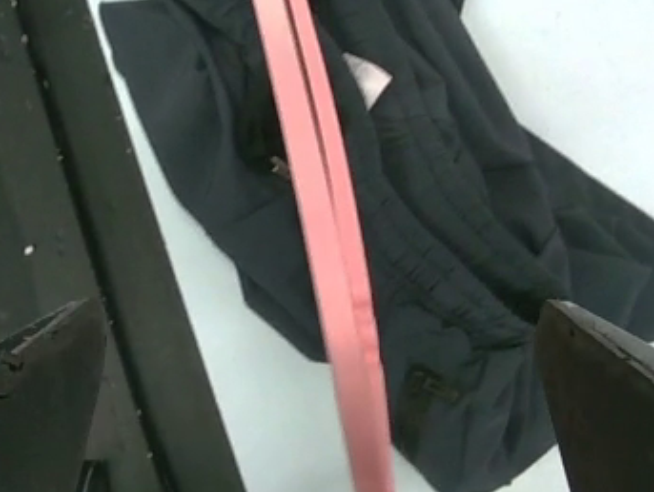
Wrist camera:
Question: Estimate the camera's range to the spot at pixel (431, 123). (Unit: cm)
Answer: approximately 41.3cm

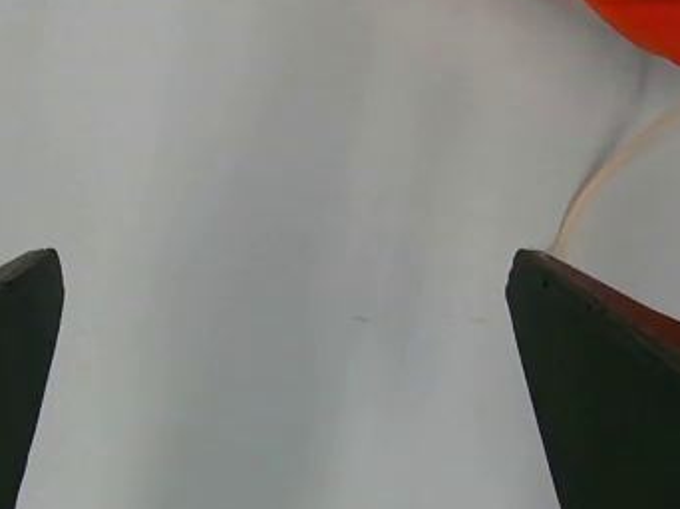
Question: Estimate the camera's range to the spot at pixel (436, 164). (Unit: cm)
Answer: approximately 44.4cm

